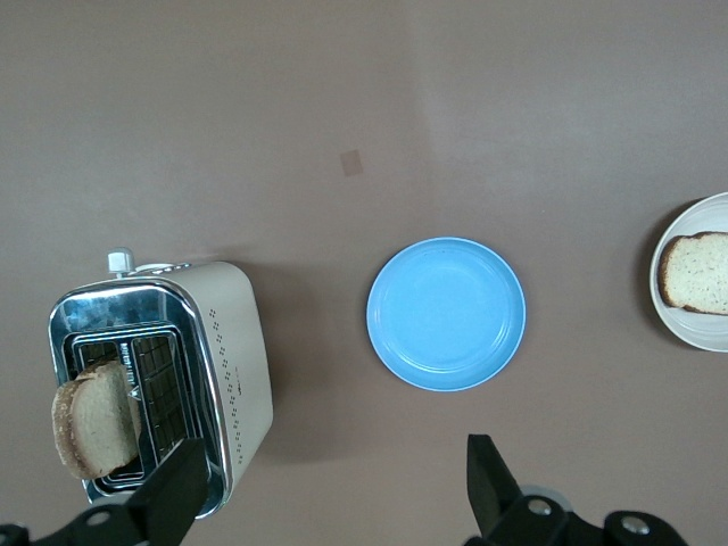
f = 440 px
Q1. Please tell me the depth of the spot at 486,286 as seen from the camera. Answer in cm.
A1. 56.2 cm

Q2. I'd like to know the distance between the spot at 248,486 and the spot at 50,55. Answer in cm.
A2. 62.8 cm

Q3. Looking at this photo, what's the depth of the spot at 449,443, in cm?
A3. 60.4 cm

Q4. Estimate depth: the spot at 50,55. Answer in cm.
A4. 55.4 cm

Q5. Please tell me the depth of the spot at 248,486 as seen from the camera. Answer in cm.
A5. 62.6 cm

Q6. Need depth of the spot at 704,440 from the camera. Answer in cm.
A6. 58.9 cm

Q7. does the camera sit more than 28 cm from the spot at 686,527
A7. yes

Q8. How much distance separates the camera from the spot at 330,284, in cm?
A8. 58.0 cm

